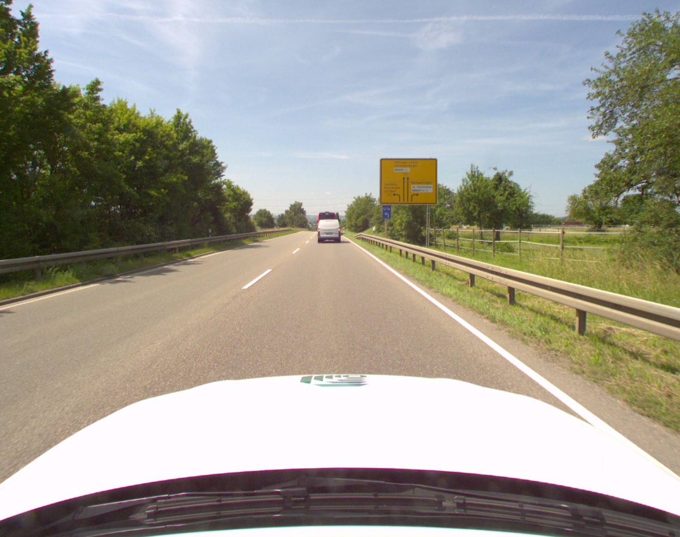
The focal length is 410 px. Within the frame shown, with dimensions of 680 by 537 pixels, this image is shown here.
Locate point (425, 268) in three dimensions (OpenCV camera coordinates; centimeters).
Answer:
(261, -2, 1274)

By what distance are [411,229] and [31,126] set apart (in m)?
27.1

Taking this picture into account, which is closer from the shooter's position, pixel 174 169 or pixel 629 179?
pixel 629 179

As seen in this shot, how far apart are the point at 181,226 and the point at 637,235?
23.6 meters

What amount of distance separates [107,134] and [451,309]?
15895 millimetres

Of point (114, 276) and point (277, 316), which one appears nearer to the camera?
point (277, 316)

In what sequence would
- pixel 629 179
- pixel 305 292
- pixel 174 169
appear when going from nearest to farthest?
pixel 305 292 → pixel 629 179 → pixel 174 169

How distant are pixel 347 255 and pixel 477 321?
42.5 ft

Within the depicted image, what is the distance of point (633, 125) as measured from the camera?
950 centimetres

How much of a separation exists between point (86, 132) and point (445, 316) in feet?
48.5

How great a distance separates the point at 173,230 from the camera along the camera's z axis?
2422 cm

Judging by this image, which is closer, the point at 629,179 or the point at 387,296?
the point at 387,296

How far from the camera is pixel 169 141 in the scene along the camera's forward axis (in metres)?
23.9

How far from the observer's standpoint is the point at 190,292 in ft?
31.1

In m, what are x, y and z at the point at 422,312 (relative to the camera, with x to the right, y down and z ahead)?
(1.40, 0.72, 7.15)

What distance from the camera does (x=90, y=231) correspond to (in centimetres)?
1816

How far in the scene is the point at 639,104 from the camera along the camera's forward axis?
9607mm

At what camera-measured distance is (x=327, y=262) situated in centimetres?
1626

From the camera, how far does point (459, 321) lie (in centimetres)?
646

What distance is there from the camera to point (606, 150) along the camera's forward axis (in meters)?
16.5

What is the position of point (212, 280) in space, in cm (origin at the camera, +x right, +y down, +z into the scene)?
(-356, 31, 1133)

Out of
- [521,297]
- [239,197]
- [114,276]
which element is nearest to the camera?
[521,297]

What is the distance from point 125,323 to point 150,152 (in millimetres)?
18252
